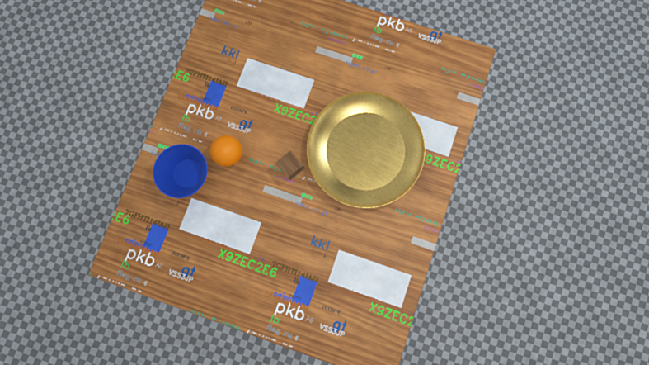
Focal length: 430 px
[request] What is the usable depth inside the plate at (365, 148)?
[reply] 0.025 m
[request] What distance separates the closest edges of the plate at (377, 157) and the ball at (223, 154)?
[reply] 0.145 m
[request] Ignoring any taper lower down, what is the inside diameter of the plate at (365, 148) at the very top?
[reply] 0.264 m
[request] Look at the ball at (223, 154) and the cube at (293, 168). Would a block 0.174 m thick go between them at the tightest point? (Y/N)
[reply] N
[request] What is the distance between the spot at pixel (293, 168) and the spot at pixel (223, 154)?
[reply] 0.155 m
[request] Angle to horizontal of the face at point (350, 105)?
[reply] 25 degrees
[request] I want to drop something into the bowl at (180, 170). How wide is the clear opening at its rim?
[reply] 0.114 m
